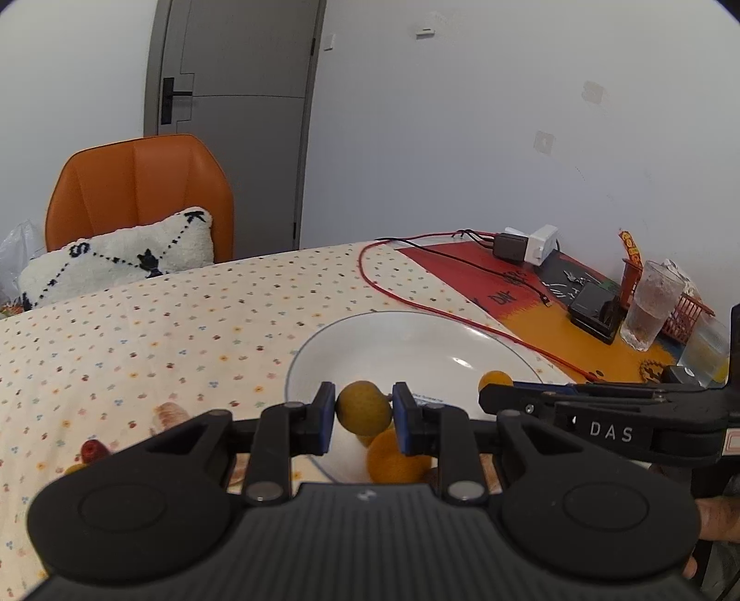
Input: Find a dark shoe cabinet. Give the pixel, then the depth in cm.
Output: not in frame
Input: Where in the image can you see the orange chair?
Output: <139, 194>
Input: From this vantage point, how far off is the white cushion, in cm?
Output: 58.3
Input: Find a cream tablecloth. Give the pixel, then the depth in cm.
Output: <139, 333>, 30.4 centimetres
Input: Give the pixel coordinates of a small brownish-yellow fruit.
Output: <363, 407>
